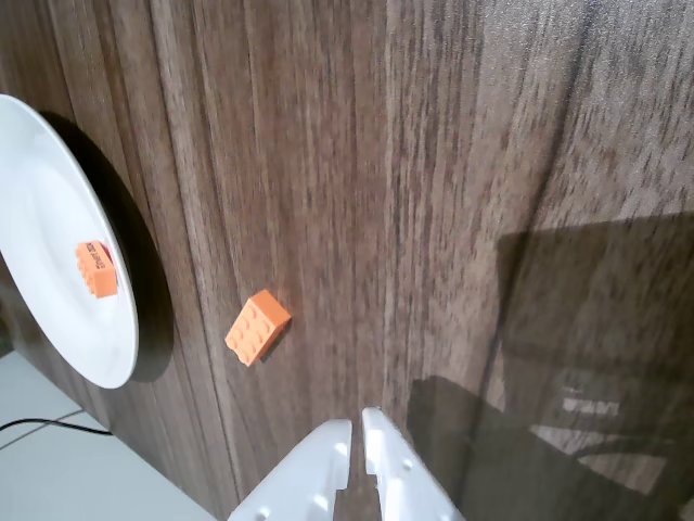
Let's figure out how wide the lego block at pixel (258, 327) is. 1.9 cm.
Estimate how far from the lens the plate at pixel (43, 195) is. 27.3 cm.
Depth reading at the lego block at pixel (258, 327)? 16.5 cm.
